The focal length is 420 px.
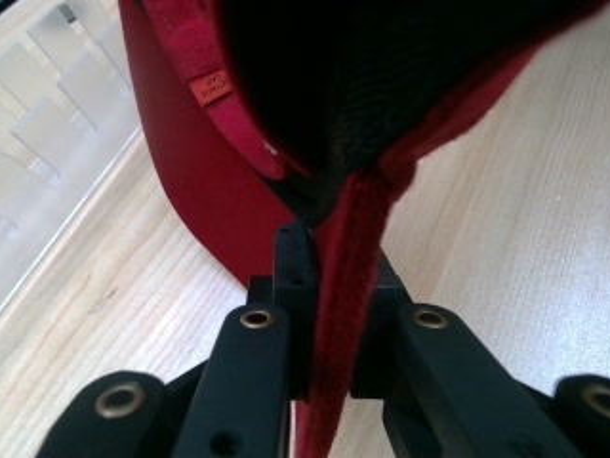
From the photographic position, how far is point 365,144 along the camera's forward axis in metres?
0.062

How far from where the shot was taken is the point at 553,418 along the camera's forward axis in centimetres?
6.1

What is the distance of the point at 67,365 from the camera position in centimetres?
20.6

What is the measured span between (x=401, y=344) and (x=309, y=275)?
0.022 m

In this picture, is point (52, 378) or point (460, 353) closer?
point (460, 353)

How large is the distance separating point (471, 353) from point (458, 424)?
0.61 inches

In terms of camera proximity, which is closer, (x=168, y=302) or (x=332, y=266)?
(x=332, y=266)

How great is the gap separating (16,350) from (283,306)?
198 millimetres

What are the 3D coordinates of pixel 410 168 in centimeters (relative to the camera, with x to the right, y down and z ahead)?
(1.5, -0.9, 6.2)

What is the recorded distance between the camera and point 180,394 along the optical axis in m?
0.063

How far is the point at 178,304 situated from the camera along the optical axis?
0.840 ft

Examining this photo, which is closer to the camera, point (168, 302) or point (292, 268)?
point (292, 268)

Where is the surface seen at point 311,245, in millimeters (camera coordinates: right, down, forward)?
(1, 4, 99)

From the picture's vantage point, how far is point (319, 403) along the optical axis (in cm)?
8.0

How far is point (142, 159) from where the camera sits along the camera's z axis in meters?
0.304

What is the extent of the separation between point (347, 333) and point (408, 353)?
0.011 meters

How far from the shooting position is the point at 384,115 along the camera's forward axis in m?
0.060
